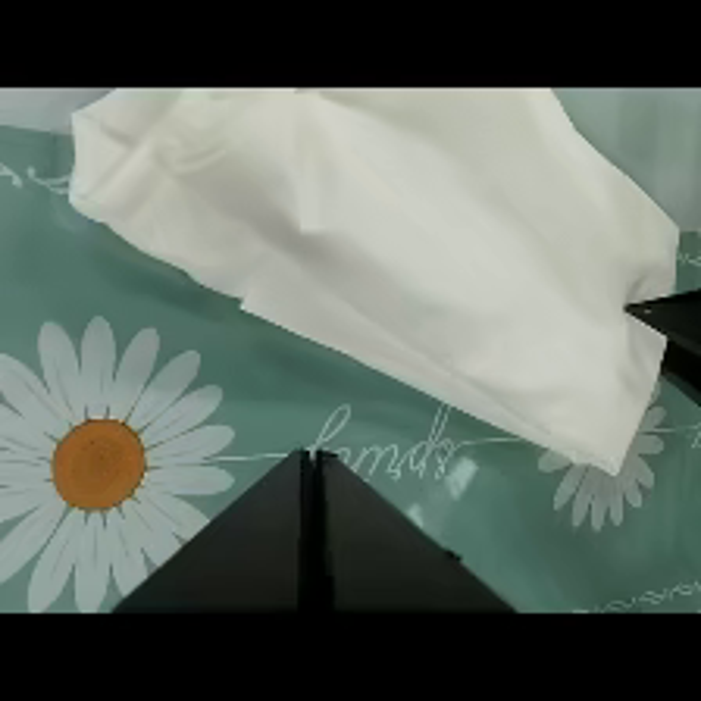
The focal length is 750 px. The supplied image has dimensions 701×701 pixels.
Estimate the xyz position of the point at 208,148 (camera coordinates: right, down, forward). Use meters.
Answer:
(-0.050, -0.090, 0.317)

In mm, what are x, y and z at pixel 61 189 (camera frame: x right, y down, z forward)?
(-103, -67, 292)

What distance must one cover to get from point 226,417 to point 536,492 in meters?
0.199

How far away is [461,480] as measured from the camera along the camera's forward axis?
401 mm

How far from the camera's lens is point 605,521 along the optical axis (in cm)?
46.3

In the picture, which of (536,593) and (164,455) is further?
(536,593)

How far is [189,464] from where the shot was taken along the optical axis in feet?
1.055

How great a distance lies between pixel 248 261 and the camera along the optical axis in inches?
13.13

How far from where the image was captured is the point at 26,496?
28.8 cm

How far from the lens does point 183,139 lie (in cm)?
31.3

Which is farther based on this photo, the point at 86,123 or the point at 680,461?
the point at 680,461

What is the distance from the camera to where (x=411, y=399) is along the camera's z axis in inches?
15.05

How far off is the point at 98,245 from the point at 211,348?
0.208 feet

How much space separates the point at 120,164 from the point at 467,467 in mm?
232

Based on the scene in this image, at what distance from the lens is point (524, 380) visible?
0.396 meters

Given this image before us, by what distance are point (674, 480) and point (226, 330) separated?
1.097 feet

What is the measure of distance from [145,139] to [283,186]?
0.203 ft

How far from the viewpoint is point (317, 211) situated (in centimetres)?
34.1

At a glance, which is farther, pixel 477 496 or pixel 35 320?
pixel 477 496

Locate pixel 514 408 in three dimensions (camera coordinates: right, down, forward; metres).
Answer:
(0.099, 0.024, 0.397)

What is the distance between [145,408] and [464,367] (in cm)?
16.3
